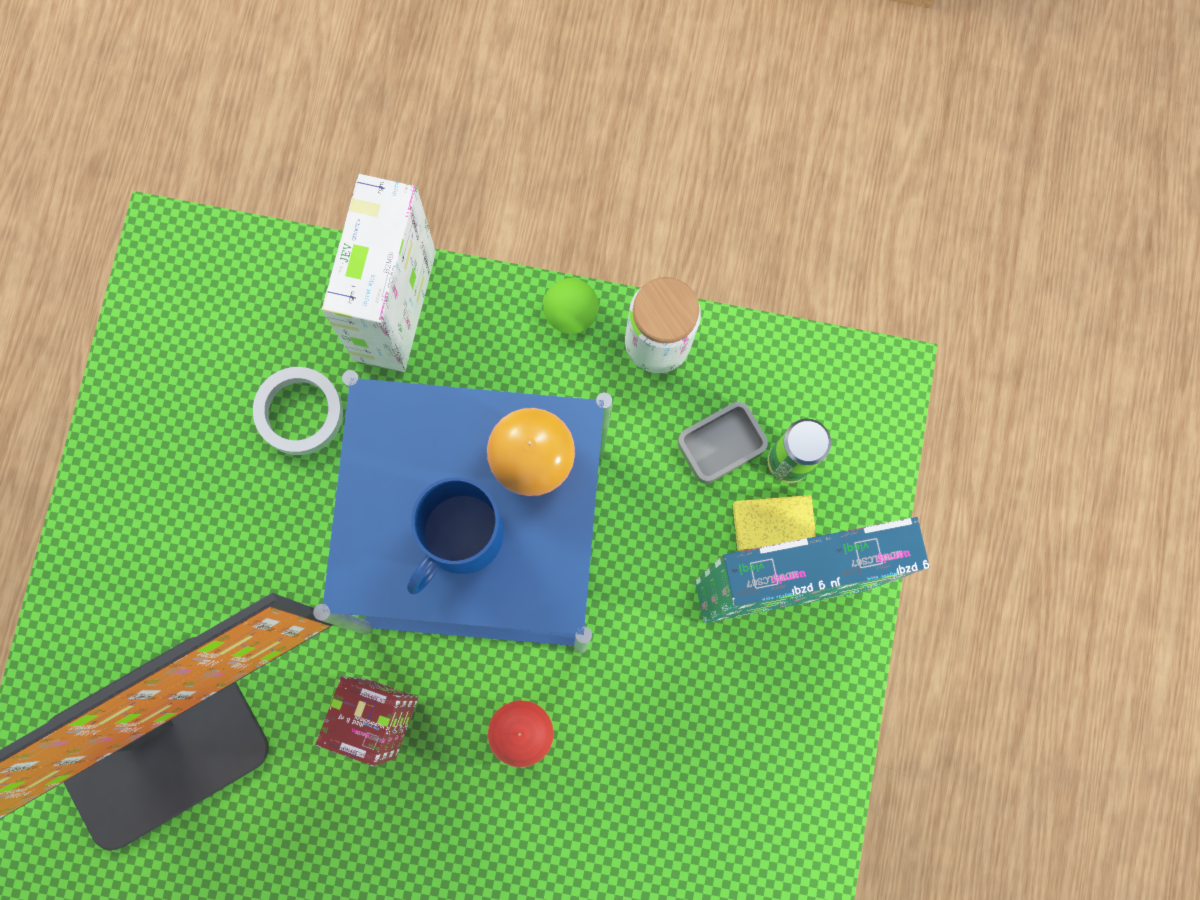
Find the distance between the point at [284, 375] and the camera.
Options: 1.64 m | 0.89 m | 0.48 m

1.64 m

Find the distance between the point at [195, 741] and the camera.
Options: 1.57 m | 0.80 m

1.57 m

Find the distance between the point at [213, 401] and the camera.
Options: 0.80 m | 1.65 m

1.65 m

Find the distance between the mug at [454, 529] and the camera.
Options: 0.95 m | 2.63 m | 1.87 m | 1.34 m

1.34 m

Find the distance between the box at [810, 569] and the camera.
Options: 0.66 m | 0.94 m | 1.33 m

1.33 m

